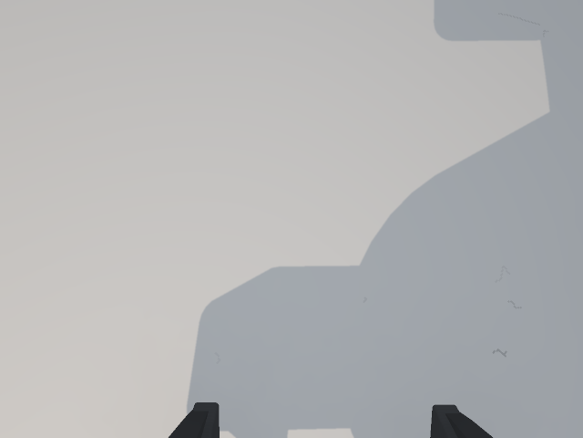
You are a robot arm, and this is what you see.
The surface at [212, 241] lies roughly 6.0 cm from the fingertips.
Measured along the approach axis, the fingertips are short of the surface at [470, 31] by 6.6 cm.
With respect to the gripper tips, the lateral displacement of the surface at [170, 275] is 4.4 cm left.
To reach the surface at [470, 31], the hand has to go right.
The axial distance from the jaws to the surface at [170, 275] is 2.6 cm.
